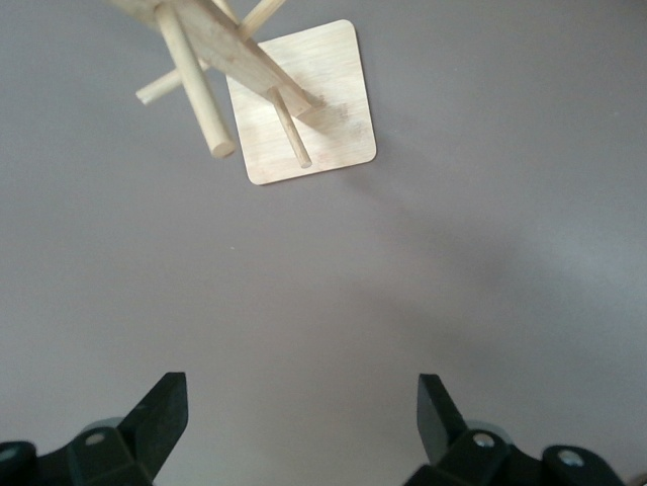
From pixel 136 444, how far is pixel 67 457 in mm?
19

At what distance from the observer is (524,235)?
18.01 inches

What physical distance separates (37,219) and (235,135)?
1.059 feet

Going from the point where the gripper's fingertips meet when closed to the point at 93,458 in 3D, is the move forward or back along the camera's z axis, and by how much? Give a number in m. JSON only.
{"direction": "back", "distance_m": 0.067}

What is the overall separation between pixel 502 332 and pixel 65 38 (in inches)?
26.58

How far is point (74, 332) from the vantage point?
58.1cm

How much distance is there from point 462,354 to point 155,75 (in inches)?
20.81

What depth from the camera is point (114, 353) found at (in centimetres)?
57.5

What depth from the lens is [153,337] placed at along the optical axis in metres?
0.560

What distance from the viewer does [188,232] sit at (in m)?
0.525

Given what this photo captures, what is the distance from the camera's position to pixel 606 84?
16.47 inches

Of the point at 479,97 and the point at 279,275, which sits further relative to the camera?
the point at 279,275

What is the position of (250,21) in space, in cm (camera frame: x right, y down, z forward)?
(-4.9, -14.4, 24.8)

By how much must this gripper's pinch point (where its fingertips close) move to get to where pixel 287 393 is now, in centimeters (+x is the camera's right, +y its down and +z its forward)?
(-4.4, 14.0, 37.6)

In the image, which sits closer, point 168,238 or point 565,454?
point 565,454

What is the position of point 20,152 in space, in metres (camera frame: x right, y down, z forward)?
(-0.430, -0.133, 0.545)

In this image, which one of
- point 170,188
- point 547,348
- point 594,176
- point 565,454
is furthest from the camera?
point 170,188

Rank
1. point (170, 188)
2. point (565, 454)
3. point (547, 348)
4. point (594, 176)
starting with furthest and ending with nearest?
point (170, 188), point (547, 348), point (594, 176), point (565, 454)

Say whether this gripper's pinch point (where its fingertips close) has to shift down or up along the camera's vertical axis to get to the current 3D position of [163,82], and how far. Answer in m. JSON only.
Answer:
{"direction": "up", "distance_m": 0.172}

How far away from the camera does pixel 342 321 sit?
51.1cm

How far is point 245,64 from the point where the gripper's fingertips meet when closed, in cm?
22.2

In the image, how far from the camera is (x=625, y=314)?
0.453 meters

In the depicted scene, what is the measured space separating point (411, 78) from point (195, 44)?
0.299 metres

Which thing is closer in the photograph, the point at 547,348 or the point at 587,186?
the point at 587,186

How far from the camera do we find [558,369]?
0.476 m

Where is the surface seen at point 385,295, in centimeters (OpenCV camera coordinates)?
(7.4, 6.0, 49.6)

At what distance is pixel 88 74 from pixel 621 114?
645 mm
